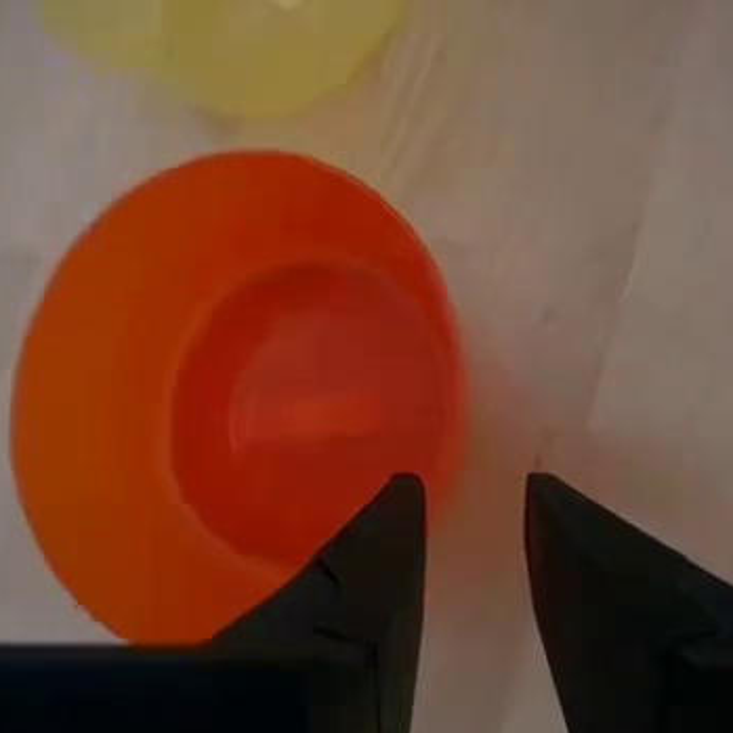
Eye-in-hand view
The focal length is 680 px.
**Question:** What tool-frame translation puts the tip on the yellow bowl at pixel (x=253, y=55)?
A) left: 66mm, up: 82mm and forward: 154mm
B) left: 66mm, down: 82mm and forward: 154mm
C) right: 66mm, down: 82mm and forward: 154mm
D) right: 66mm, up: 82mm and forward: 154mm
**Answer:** A)

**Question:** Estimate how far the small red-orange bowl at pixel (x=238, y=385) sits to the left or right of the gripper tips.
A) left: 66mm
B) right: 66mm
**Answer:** A)

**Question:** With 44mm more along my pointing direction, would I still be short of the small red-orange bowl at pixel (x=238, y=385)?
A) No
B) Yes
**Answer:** B)

